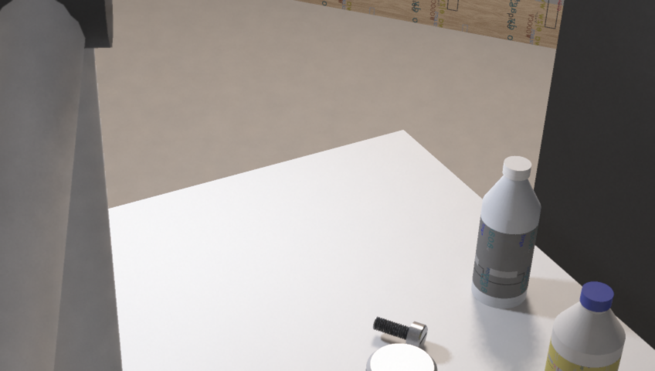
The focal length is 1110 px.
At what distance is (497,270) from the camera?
1.254 metres

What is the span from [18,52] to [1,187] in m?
0.074

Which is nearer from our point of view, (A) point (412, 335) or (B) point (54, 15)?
(B) point (54, 15)

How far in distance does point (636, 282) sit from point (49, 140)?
129.8 centimetres

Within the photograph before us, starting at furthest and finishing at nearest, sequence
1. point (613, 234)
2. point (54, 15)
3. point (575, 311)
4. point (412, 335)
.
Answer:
1. point (613, 234)
2. point (412, 335)
3. point (575, 311)
4. point (54, 15)

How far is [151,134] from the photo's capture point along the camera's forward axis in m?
2.952

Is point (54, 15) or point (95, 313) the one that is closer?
point (54, 15)

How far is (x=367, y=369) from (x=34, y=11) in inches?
22.21

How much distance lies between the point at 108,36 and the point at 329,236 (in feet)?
2.723

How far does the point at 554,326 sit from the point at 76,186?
23.82 inches

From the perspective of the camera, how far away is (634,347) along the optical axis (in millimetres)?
1234

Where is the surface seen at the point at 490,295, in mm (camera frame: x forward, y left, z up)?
(1276, -187, -126)

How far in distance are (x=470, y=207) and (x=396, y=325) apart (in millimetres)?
283

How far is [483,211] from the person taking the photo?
1.235 metres

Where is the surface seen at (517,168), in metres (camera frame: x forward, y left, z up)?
(1.200, -0.205, 0.018)

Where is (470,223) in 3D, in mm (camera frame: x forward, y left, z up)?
(1419, -182, -49)

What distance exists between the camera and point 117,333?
691mm

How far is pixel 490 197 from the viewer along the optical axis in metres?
1.228

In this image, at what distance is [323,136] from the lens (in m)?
2.972

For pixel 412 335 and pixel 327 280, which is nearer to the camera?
pixel 412 335

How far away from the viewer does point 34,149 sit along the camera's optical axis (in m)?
0.518

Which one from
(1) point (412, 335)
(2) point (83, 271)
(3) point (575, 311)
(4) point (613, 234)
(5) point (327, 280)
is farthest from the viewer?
(4) point (613, 234)

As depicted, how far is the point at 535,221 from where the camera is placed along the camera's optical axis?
122.7 cm
